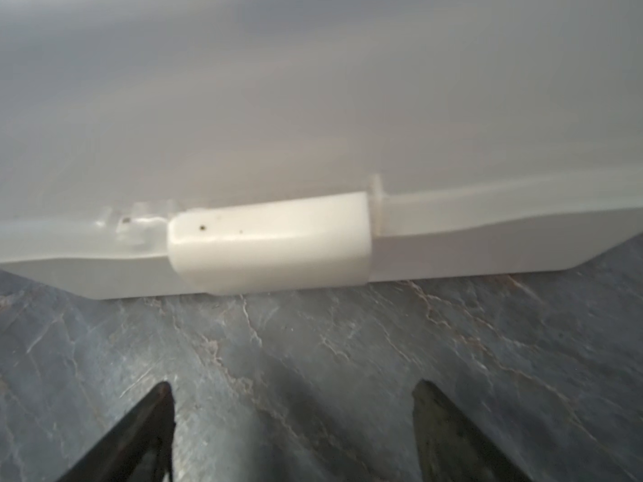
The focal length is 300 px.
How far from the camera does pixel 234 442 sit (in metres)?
0.123

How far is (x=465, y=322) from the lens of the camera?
13.6 centimetres

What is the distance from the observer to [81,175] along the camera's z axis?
62mm

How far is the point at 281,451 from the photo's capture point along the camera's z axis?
4.76 inches

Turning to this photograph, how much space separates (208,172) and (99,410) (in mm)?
133

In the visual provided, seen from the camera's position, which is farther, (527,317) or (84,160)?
(527,317)

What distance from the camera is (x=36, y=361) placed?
0.143 meters

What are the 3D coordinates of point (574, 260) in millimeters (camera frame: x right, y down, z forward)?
(96, 7, 129)

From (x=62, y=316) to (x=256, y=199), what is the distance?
0.157 m

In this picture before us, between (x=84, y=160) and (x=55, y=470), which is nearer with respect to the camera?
(x=84, y=160)

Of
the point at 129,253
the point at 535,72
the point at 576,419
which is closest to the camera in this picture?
the point at 535,72

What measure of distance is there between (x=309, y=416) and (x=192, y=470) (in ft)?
0.167

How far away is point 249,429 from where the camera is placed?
125 millimetres

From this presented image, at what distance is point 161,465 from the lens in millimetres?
86

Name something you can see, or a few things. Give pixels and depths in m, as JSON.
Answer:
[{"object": "latch", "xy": [270, 246], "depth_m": 0.067}]

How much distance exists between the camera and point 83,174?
0.062 m

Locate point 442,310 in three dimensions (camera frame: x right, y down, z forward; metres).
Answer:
(0.051, 0.028, 0.139)

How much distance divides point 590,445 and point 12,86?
18.5 centimetres
